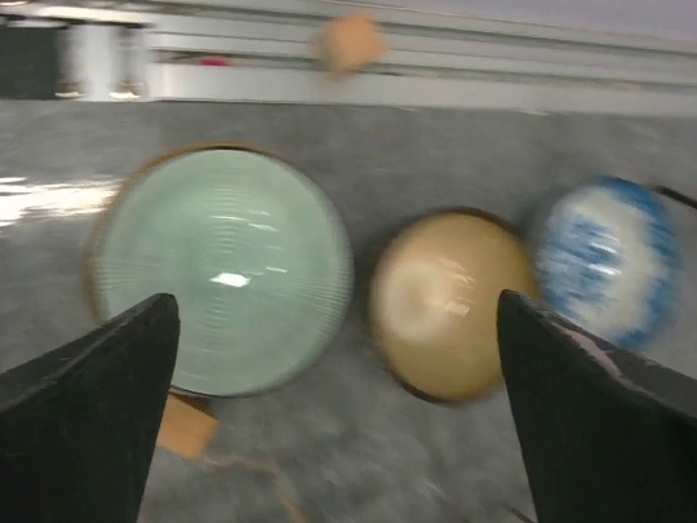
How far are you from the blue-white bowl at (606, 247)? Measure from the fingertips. Approximately 12.7 inches
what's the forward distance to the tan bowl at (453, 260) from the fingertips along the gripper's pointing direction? Approximately 5.3 inches
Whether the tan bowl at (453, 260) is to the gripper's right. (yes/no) Yes
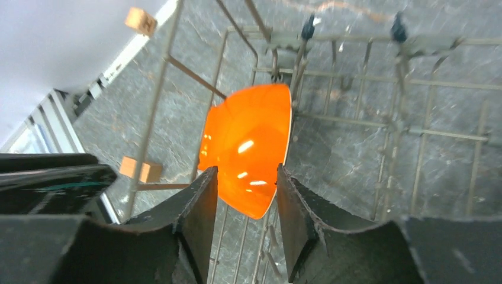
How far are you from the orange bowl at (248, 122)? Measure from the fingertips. Approximately 2.0 inches
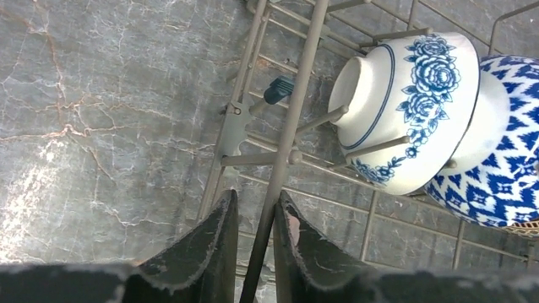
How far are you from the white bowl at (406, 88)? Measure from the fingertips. Approximately 4.9 inches
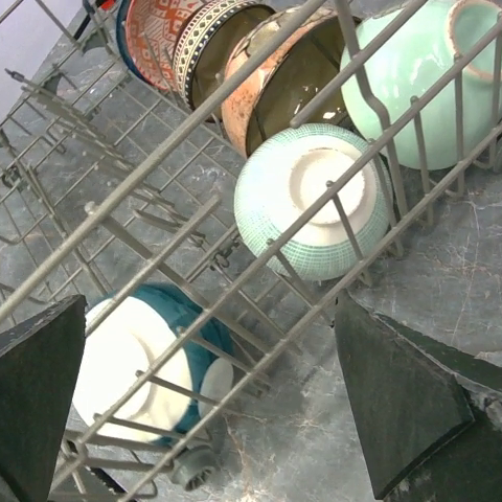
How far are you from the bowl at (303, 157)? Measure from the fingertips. Approximately 6.4 inches
